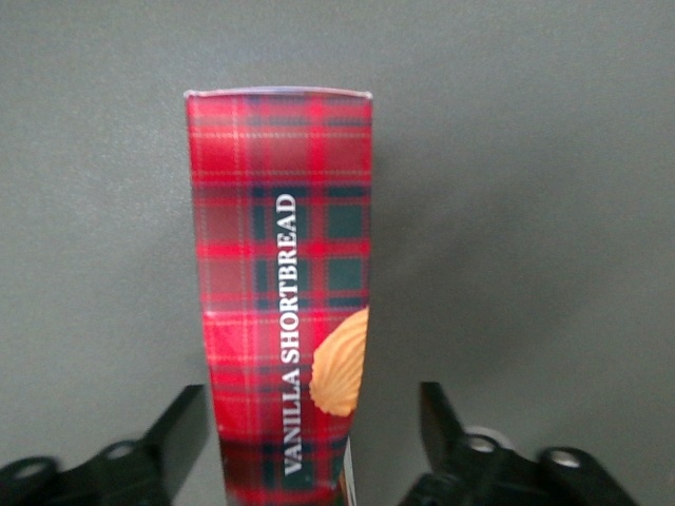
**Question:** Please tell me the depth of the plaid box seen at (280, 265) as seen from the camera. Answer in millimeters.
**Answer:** 99 millimeters

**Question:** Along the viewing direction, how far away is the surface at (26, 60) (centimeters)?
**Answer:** 17.0 centimeters

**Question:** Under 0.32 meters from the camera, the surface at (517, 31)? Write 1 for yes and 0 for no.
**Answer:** 1

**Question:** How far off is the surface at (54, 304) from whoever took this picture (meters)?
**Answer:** 0.188 meters

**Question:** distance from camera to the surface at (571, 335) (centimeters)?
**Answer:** 21.2 centimeters

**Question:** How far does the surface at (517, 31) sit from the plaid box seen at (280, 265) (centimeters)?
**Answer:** 16.3 centimeters

